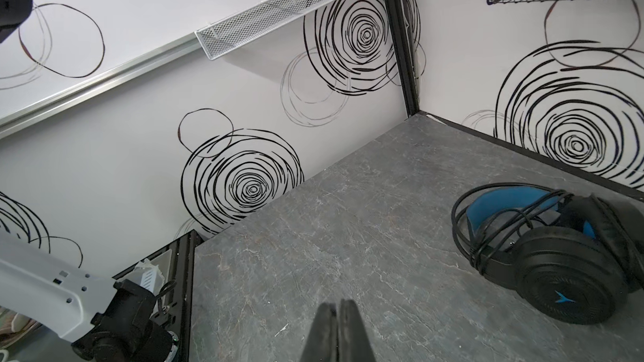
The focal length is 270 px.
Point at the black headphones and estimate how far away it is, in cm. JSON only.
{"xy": [574, 265], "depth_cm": 27.0}
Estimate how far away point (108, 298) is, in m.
0.364
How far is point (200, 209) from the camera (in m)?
0.710
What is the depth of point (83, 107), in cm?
53.9
